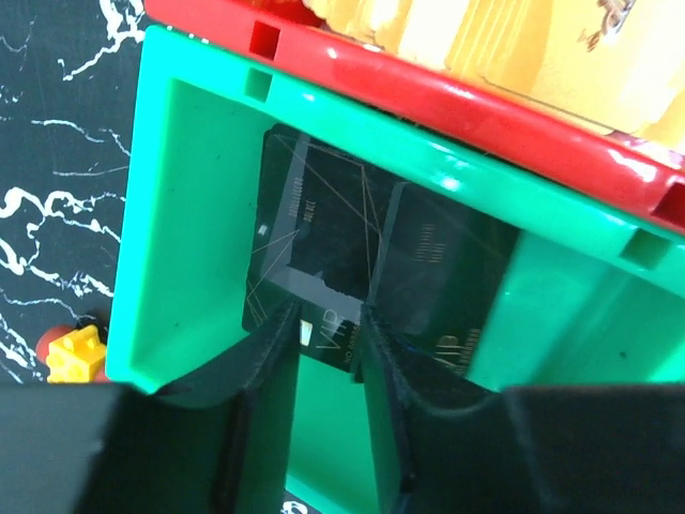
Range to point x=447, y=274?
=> 0.158 m
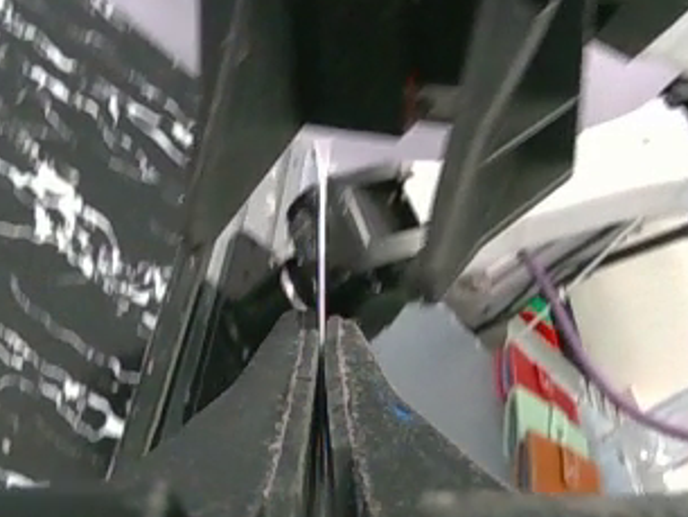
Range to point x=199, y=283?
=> 0.582 m
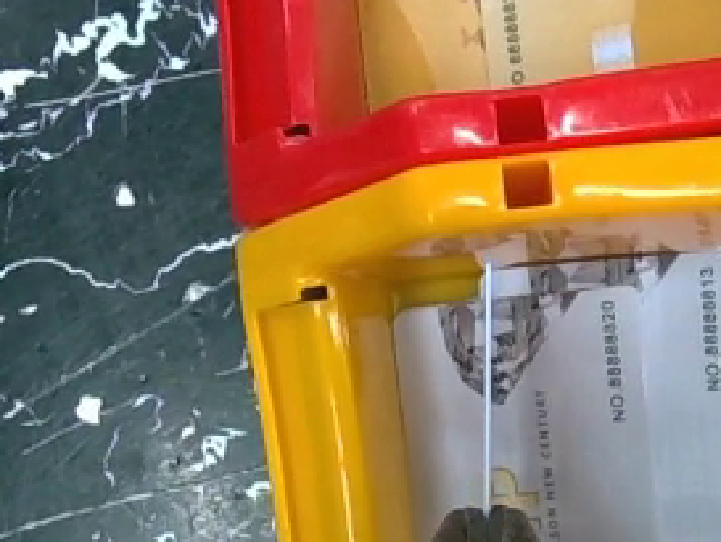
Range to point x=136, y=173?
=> 0.246 m
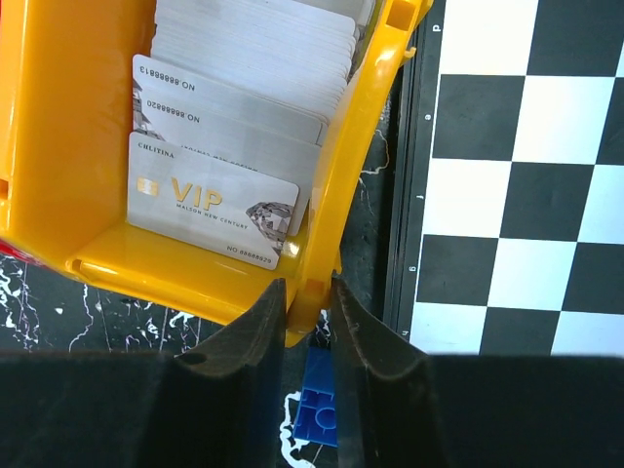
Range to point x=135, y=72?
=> 0.164 m
